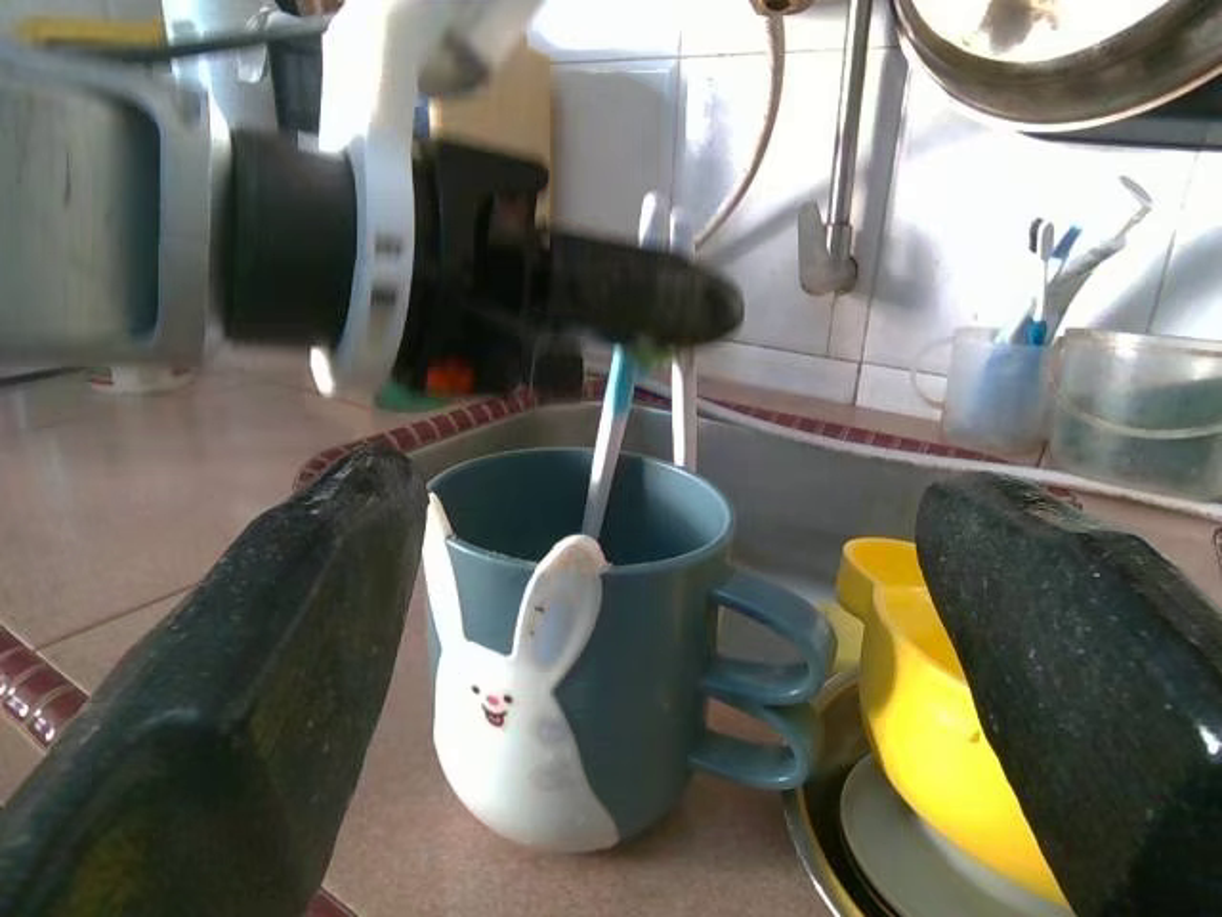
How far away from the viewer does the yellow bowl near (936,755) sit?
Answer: About 17.3 centimetres from the camera.
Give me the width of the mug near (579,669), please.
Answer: 10.2 centimetres or so.
